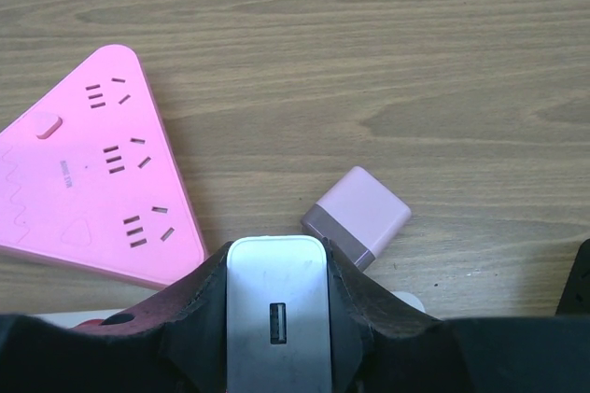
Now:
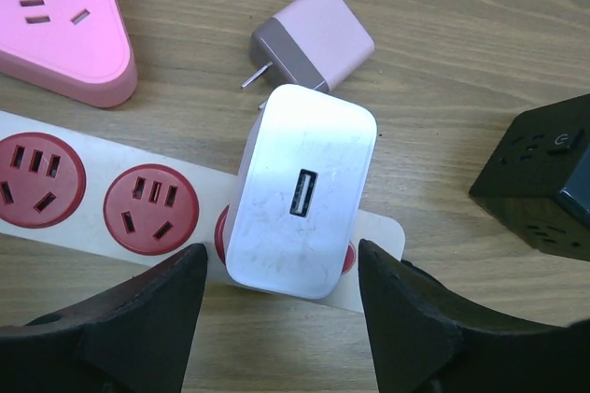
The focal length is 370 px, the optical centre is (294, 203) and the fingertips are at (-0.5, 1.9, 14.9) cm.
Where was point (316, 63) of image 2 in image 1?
[358, 237]
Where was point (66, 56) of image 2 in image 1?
[157, 268]
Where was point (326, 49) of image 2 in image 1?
[366, 222]
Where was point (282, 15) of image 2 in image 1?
[324, 201]
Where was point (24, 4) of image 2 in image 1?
[130, 233]
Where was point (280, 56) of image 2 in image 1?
[326, 235]
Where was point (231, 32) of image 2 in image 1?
[285, 214]
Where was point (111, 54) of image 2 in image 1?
[189, 260]
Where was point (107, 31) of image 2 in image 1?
[187, 242]
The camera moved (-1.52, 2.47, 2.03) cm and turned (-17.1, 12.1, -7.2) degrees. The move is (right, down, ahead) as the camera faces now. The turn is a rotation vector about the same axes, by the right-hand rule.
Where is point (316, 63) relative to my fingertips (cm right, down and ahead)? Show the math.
In image 1: (358, 237)
Lens distortion: small
Without the rotation = (358, 237) rotated by (17.1, -12.1, 7.2) degrees = (281, 128)
Disparity in y = 128 − 63 = 65 px
Pixels from centre = 128 − 203 = -75 px
Depth = (focal length × move down − pixels from centre × move ahead) ÷ disparity = (370 × 2.47 − (-75) × 2.03) ÷ 65 = (913.9 − (-152.25)) ÷ 65 = 1066.15 ÷ 65 = 16.4 cm
Right of the camera = (x − centre x) × depth ÷ focal length = (316 − 294) × 16.4 ÷ 370 = 1.0 cm
Down from the camera = (y − centre y) × depth ÷ focal length = (63 − 203) × 16.4 ÷ 370 = -6.2 cm
From the fingertips = (right, down, depth) − fingertips = (1.0, -6.2, 16.4) − (-0.5, 1.9, 14.9) = (1.5, -8.1, 1.5) cm
Would the fingertips close on that exact spot? no
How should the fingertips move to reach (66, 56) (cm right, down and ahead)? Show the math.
In image 1: (157, 268)
Lens distortion: small
Without the rotation = (157, 268) rotated by (17.1, -12.1, 7.2) degrees = (58, 132)
Disparity in y = 132 − 56 = 76 px
Pixels from centre = 132 − 203 = -71 px
Depth = (focal length × move down − pixels from centre × move ahead) ÷ disparity = (370 × 2.47 − (-71) × 2.03) ÷ 76 = (913.9 − (-144.13)) ÷ 76 = 1058.03 ÷ 76 = 13.9 cm
Right of the camera ≈ -8.7 cm
Down from the camera ≈ -5.6 cm
From the fingertips = (right, down, depth) − fingertips = (-8.7, -5.6, 13.9) − (-0.5, 1.9, 14.9) = (-8.2, -7.5, -1.0) cm
Would the fingertips close on that exact spot? no
